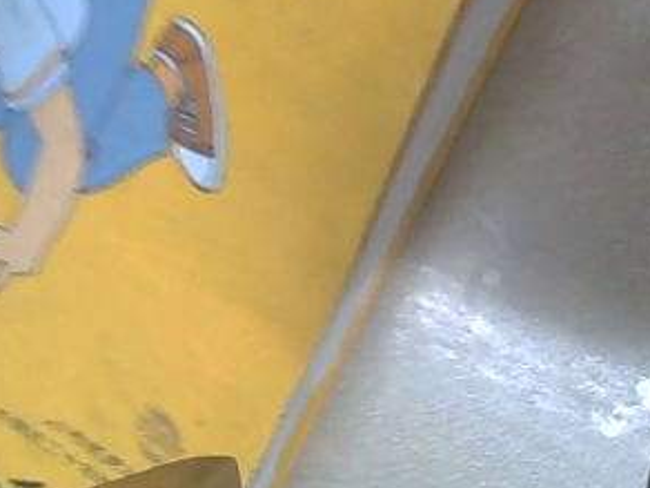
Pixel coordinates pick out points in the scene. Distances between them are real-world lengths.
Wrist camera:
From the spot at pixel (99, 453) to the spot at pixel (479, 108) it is 8.5 cm.
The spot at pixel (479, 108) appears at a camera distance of 12.3 cm.
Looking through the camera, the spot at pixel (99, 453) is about 15.4 cm away.
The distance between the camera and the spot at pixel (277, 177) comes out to 12.0 cm.
